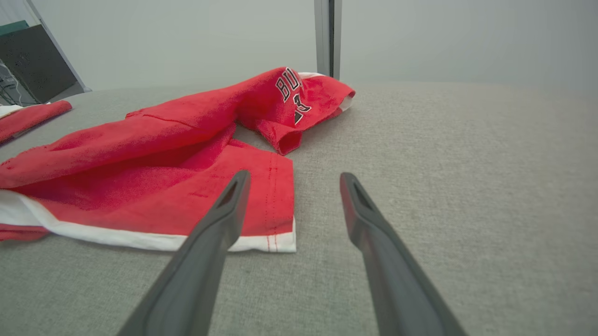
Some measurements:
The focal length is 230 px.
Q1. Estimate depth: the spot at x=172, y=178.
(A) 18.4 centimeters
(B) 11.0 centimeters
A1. A

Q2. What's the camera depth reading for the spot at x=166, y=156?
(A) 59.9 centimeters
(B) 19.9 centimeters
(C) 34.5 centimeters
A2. B

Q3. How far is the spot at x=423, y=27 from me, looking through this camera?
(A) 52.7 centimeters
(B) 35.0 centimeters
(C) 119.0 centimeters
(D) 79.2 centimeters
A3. A

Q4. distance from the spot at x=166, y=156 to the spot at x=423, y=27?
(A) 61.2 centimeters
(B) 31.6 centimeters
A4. A

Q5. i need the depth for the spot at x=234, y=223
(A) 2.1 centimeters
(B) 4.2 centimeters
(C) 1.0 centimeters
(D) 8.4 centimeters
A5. D

